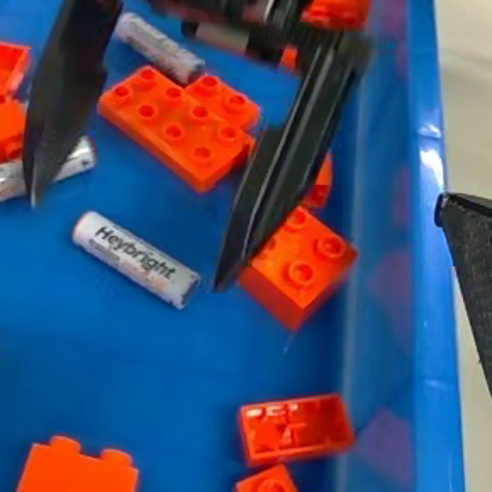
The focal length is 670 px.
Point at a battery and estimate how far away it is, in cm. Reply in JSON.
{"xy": [156, 272], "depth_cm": 22.2}
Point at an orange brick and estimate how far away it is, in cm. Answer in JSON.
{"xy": [70, 489], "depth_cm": 17.5}
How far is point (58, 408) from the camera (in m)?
0.203
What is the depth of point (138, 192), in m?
0.253
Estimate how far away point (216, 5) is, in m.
0.179
